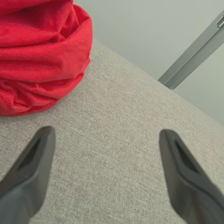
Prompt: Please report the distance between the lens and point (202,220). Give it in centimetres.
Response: Its depth is about 7.5 cm.

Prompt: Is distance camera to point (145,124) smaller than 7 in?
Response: nope

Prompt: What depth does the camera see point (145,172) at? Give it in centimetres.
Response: I'd estimate 27.2 cm.

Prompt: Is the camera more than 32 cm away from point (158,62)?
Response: yep

